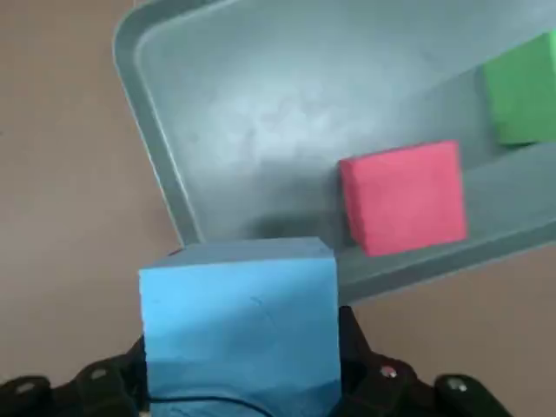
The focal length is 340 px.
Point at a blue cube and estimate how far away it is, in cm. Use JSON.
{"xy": [239, 316], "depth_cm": 10.3}
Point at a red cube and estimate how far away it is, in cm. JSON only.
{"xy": [405, 197], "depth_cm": 19.5}
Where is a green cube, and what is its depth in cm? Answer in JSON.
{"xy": [523, 96], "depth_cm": 20.9}
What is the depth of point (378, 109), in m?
0.249
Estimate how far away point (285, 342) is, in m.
0.103
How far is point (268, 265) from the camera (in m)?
0.103
